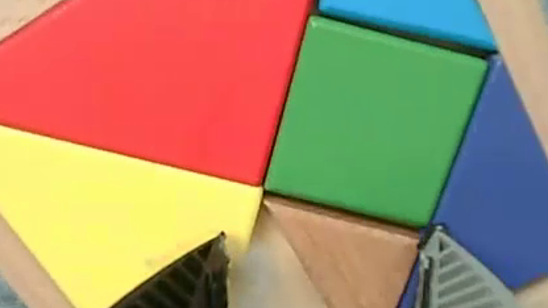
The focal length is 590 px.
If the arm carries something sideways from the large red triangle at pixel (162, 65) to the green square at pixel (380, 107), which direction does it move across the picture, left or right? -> right
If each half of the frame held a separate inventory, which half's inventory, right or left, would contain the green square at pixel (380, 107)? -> right
